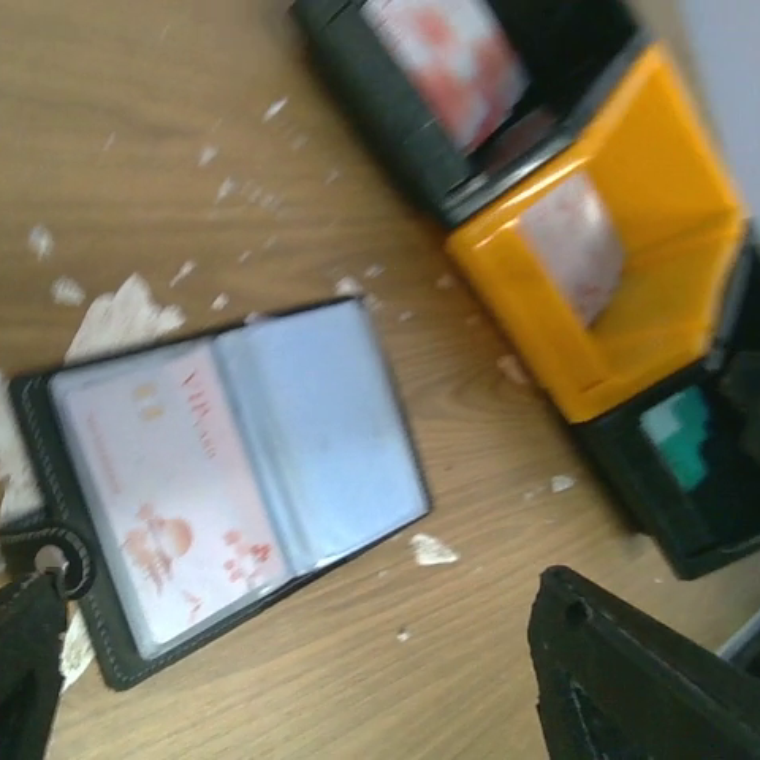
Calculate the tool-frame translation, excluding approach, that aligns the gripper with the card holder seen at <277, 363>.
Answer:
0.2 inches left and 0.9 inches down
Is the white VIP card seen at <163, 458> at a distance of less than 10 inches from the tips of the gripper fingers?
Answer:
Yes
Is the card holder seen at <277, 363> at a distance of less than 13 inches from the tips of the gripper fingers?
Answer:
Yes
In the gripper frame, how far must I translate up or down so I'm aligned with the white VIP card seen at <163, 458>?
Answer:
1.6 inches down
